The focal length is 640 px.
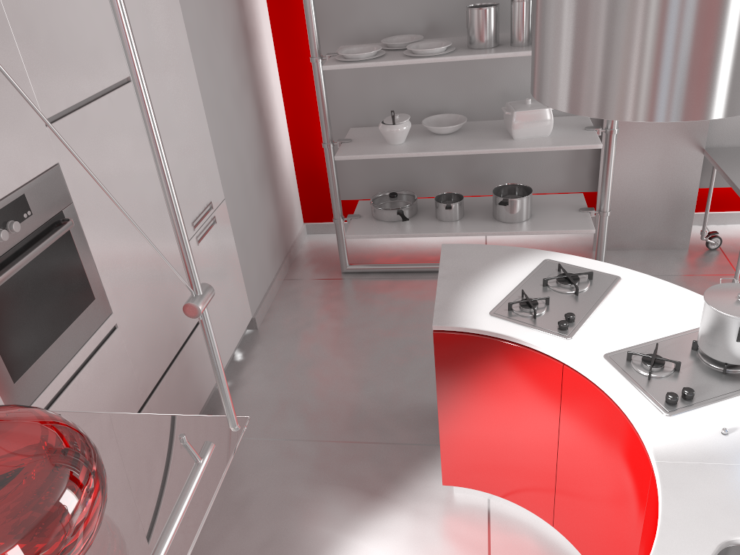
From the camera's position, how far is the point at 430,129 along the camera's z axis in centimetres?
381

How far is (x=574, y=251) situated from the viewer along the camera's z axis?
14.2ft

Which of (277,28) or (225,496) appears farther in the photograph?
(277,28)

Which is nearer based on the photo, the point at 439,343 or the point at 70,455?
the point at 70,455

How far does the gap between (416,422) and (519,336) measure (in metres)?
1.12

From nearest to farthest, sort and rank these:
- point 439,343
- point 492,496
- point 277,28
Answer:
point 439,343, point 492,496, point 277,28

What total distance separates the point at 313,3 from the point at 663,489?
3.01 m

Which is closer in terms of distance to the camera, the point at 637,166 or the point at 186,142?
the point at 186,142

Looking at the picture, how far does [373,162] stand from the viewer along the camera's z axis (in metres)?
4.29

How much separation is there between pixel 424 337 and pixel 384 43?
172cm

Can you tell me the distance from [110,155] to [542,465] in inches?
76.9

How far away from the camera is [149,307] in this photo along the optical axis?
2.68 metres

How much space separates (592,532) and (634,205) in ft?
8.35

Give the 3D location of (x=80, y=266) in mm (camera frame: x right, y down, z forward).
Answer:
(-1005, -39, 2226)

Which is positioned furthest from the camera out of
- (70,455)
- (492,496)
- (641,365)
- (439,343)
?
(492,496)

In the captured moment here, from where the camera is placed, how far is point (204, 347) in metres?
3.20

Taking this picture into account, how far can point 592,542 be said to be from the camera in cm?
216

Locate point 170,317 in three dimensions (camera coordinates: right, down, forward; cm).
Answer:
(-89, 18, 285)

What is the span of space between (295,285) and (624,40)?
313 centimetres

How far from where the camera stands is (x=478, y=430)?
239 cm

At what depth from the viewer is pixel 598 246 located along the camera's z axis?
399cm

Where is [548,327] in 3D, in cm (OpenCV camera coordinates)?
(59, 17, 212)

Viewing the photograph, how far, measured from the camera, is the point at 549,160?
4.11 meters
